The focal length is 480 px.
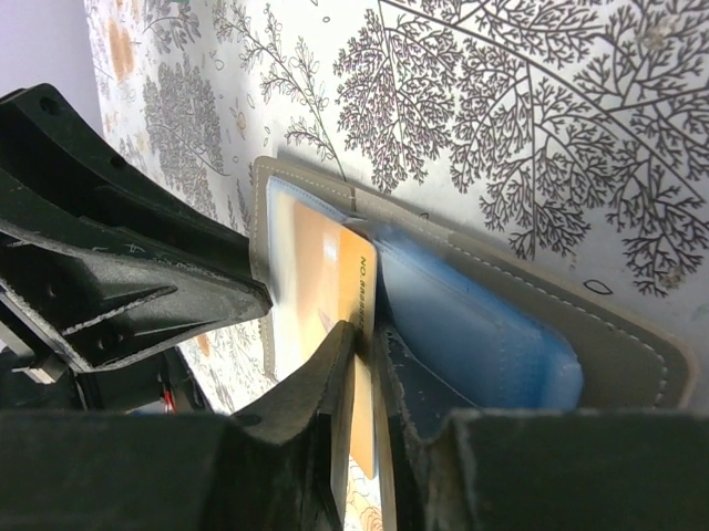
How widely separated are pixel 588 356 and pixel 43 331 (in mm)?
194

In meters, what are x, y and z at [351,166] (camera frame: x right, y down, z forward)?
(-0.001, -0.031, 0.153)

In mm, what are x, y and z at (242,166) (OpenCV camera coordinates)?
(-52, -46, 225)

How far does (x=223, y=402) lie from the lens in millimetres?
346

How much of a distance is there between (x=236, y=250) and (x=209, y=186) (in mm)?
82

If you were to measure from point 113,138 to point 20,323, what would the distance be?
1.137 ft

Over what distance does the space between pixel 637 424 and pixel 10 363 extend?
1.535ft

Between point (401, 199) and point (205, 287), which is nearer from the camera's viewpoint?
point (401, 199)

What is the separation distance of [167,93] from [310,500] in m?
0.288

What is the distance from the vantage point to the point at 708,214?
7.5cm

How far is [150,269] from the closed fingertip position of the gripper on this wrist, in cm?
8.7

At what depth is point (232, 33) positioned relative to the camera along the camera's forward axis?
0.206 metres

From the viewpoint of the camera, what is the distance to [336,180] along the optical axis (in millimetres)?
161

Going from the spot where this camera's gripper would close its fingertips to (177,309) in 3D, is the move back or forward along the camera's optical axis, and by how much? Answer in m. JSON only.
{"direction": "forward", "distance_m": 0.044}

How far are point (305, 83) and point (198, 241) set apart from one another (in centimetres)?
8.0

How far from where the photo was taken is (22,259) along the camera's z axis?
178mm

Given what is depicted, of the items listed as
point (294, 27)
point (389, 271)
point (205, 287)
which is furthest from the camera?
point (205, 287)

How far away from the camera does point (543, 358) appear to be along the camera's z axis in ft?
0.325

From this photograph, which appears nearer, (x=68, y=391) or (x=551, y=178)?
(x=551, y=178)

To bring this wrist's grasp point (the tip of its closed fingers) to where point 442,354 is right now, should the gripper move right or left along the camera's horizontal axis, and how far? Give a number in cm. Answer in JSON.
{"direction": "right", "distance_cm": 1.9}

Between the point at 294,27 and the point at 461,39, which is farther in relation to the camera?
the point at 294,27

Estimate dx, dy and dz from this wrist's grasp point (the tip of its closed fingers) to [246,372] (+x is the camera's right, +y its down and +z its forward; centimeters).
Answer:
(-6.7, 4.4, 13.7)

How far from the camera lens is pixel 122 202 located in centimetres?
19.7

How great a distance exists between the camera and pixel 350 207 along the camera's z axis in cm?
15.7

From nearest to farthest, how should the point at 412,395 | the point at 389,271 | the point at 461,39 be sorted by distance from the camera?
1. the point at 412,395
2. the point at 461,39
3. the point at 389,271

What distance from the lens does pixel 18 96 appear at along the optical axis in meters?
0.183

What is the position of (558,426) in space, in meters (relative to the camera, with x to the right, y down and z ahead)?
(0.014, 0.011, 0.032)
